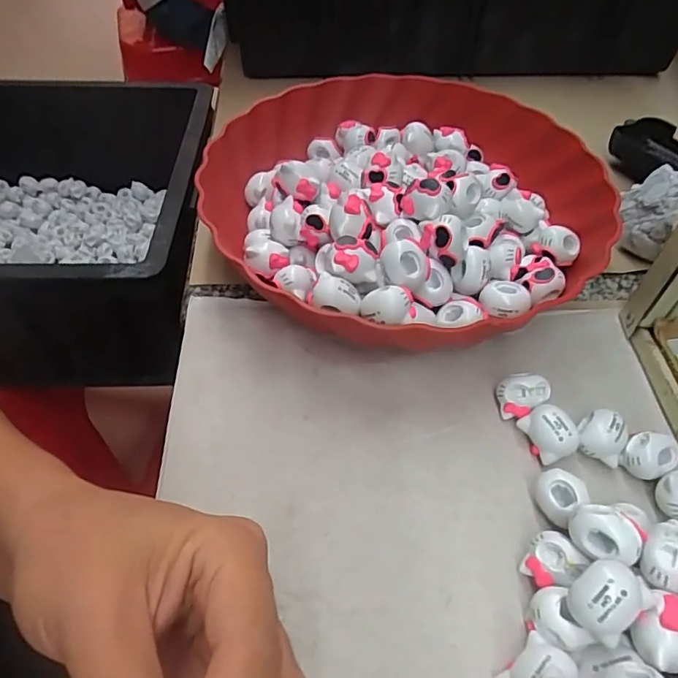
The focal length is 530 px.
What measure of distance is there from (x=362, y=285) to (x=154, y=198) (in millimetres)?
589

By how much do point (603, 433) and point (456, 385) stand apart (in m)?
0.075

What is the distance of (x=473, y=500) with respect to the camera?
24.6 cm

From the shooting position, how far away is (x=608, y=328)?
31.4 cm

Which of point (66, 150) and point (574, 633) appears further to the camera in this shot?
point (66, 150)

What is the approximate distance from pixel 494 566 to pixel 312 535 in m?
0.080

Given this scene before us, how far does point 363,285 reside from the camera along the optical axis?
26.7 centimetres

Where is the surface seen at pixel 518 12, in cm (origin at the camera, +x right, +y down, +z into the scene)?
(15.6, -28.4, 45.7)

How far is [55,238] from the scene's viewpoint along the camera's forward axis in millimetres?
695

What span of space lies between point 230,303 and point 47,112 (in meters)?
0.572

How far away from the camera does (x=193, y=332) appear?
0.301 m

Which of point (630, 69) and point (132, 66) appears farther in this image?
point (132, 66)

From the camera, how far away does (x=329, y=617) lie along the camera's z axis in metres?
0.213

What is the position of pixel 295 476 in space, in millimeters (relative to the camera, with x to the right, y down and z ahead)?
(-21, 66, 251)

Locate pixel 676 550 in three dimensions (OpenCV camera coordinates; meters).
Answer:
(0.127, 0.079, 0.198)

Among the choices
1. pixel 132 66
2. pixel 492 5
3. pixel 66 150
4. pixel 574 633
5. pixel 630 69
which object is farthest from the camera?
pixel 132 66

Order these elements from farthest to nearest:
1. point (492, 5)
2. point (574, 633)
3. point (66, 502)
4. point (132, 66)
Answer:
point (132, 66) > point (492, 5) > point (574, 633) > point (66, 502)

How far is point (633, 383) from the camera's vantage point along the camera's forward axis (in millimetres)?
297

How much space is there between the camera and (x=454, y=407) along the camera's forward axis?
278mm

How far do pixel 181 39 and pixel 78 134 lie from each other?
55.6 centimetres

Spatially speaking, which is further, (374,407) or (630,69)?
(630,69)

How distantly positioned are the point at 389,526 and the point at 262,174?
0.780 feet

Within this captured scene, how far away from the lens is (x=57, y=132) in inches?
27.90
